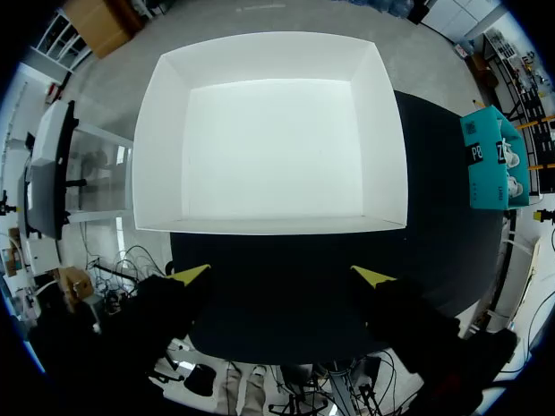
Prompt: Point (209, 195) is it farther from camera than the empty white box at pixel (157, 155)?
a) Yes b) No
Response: a)

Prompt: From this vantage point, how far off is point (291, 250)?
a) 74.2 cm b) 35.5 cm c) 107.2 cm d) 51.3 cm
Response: b)

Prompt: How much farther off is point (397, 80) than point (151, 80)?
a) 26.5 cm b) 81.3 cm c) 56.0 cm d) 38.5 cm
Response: b)

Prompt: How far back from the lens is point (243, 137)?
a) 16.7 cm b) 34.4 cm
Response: b)

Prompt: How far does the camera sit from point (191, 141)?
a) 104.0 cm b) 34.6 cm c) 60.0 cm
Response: b)

